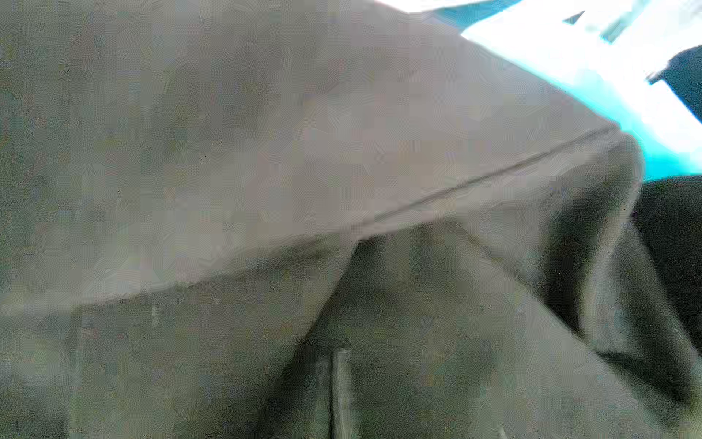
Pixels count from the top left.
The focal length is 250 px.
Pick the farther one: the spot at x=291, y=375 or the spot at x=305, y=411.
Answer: spot at x=291, y=375
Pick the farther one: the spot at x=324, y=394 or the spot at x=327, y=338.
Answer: spot at x=327, y=338
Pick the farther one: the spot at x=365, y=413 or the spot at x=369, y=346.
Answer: spot at x=369, y=346
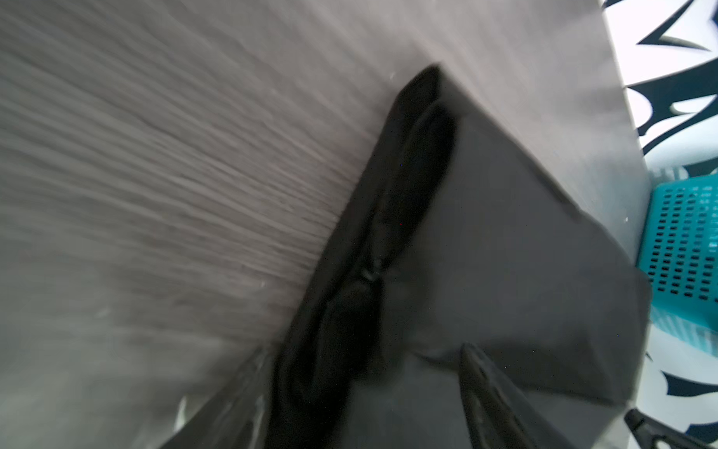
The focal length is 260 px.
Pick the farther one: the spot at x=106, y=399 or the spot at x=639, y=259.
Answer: spot at x=639, y=259
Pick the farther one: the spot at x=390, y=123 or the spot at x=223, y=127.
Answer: spot at x=390, y=123
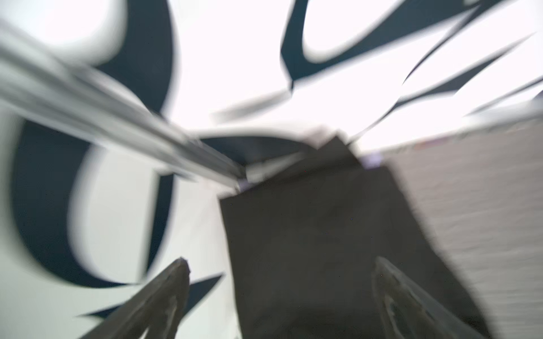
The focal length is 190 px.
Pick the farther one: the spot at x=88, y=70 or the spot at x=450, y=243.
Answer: spot at x=450, y=243
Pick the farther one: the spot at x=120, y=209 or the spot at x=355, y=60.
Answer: spot at x=120, y=209
